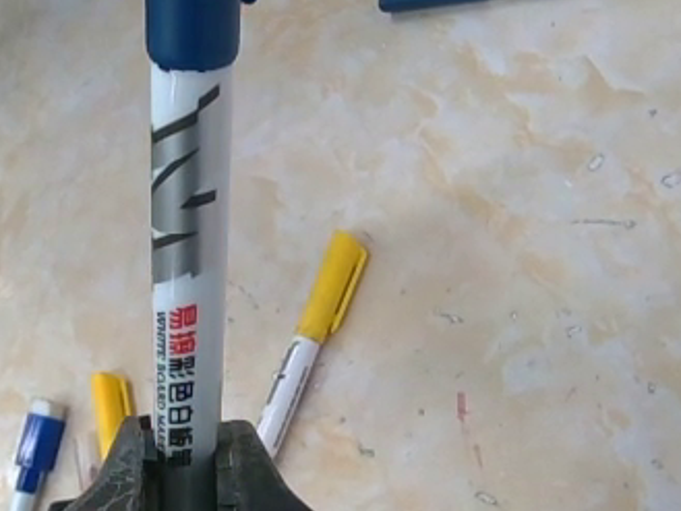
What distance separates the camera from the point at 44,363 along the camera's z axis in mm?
353

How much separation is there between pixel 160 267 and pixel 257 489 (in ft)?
0.105

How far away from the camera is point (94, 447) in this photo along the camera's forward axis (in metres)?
0.313

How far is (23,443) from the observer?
324 mm

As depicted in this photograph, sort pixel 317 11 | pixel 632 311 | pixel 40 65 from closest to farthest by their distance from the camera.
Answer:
pixel 632 311, pixel 317 11, pixel 40 65

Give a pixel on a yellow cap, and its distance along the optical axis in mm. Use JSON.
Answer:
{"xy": [321, 294], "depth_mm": 296}

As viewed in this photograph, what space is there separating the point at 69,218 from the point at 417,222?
0.176 m

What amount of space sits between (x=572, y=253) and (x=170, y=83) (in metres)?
0.205

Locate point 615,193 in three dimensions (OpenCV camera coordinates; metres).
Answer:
(0.087, -0.019, 0.277)

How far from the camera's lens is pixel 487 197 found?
11.64 inches

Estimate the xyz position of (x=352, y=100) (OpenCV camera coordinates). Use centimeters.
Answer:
(0.4, -6.2, 33.7)

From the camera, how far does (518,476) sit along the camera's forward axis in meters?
0.254

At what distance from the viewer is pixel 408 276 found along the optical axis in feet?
0.971

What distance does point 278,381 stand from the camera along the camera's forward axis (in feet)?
0.948

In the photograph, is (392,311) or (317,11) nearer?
(392,311)

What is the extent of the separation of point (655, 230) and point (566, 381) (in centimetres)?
5.5

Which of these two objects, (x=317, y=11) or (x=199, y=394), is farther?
(x=317, y=11)

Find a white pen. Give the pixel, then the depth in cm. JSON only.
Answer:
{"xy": [189, 267], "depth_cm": 10.5}

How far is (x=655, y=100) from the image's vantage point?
0.285 metres
